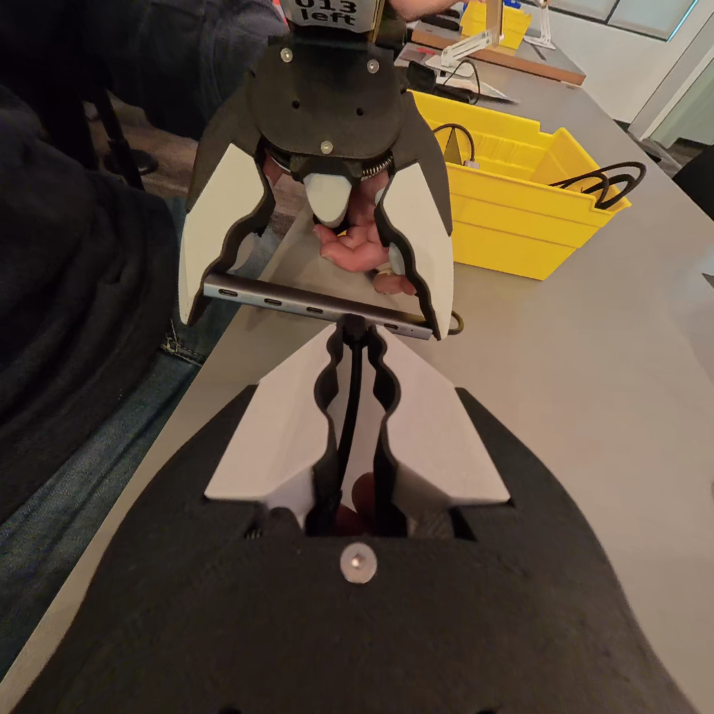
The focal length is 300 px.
am i right that the spot at pixel (24, 473) is further from camera than the spot at pixel (659, 369)
Answer yes or no.
Answer: No
Depth check: which is nearer the camera, the spot at pixel (680, 28) or the spot at pixel (389, 123)?
Answer: spot at pixel (389, 123)
Tell me whether the spot at pixel (568, 235) is closer to the camera than the spot at pixel (132, 21). Answer yes or no.
Answer: No
Tell me the distance between the camera and the spot at pixel (29, 42). Use cm. Number only.
Answer: 22.4
How far is the spot at pixel (389, 123) located from the spot at pixel (29, 42)? Use cm. Number only.
Answer: 29.8
Measure how far the spot at pixel (659, 369) and the spot at pixel (132, 21) are from each other. Use cm. Number only.
Answer: 54.7
